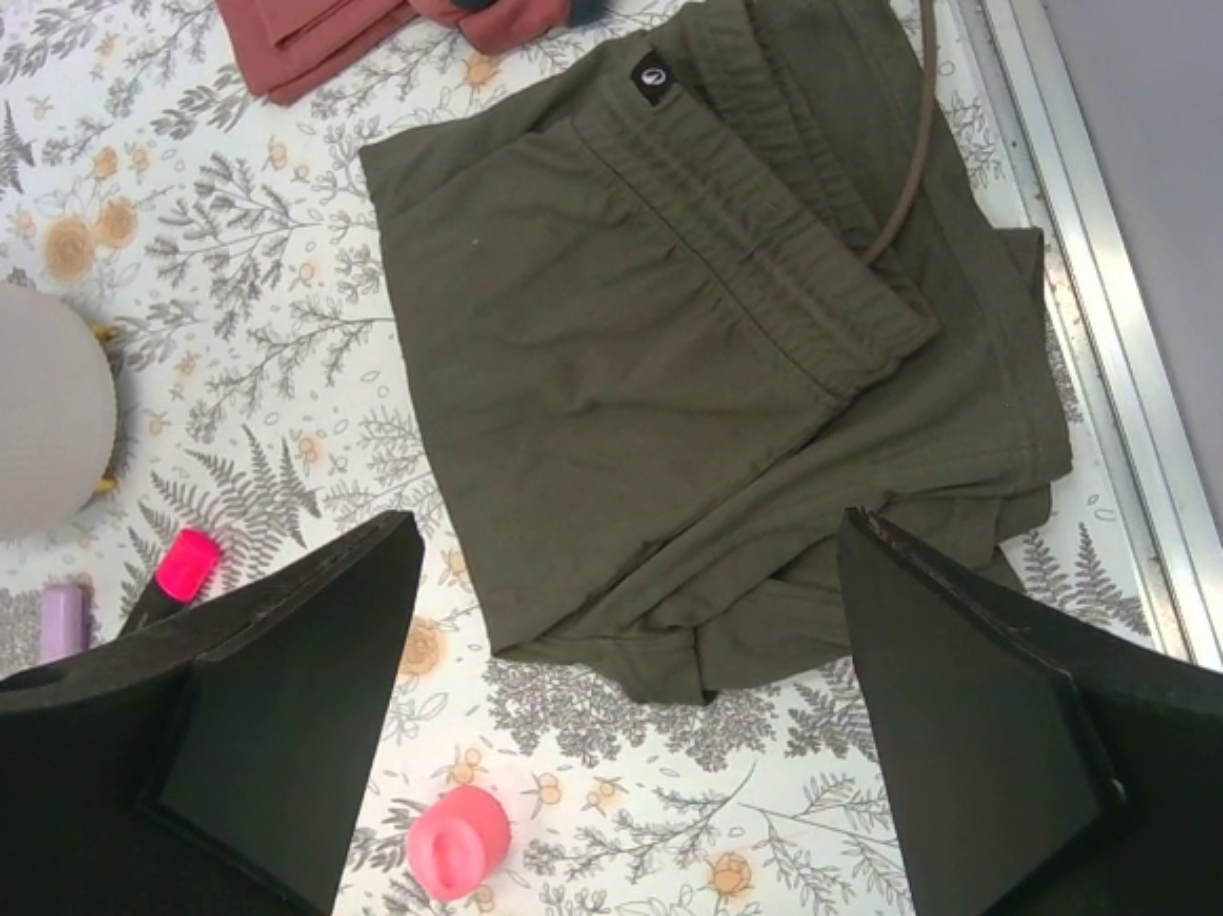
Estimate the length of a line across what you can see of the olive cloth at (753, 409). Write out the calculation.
Actual size: about 27.9 cm
Edges: (614, 41), (845, 651)
Size in pixels = sqrt((845 - 614)^2 + (651 - 41)^2) = 652 px
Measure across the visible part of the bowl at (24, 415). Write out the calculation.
Actual size: about 13.2 cm
Edges: (39, 293), (39, 533)
Size in pixels = 533 - 293 = 240 px
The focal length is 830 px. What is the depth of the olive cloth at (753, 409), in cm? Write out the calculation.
Distance from the camera = focal length * actual size / size in pixels = 830 * 27.9 / 652 = 35.5 cm
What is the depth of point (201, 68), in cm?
46.6
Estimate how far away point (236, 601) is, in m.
0.10
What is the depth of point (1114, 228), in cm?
34.7
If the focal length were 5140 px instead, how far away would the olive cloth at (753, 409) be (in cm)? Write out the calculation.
Distance from the camera = focal length * actual size / size in pixels = 5140 * 27.9 / 652 = 219.9 cm
